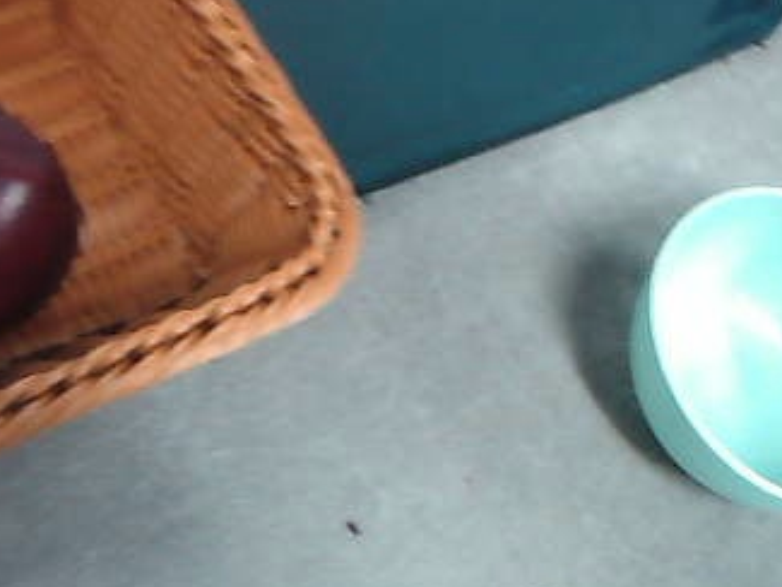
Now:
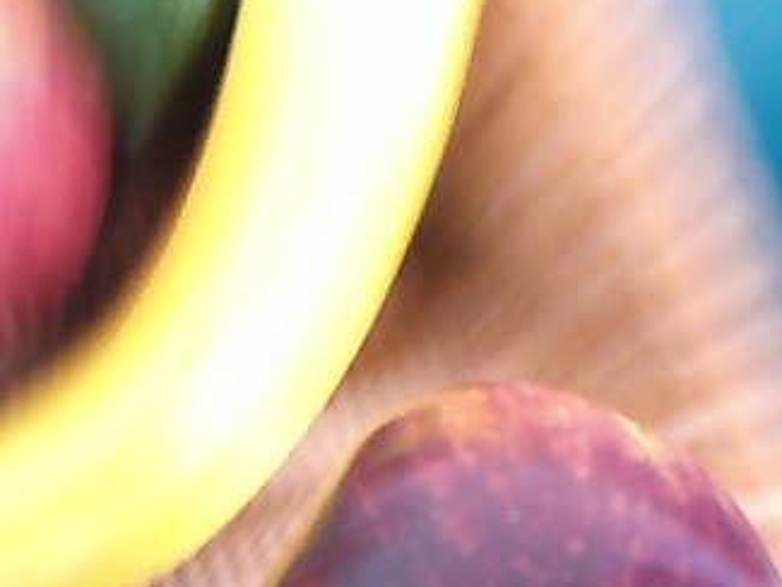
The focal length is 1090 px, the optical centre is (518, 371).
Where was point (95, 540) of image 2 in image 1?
out of view
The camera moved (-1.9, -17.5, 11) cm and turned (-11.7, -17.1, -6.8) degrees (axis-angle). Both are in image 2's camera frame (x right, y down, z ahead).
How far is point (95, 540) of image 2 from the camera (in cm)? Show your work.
Same point in image 1: out of view, so can't triangulate
Depth ~ 19.3 cm
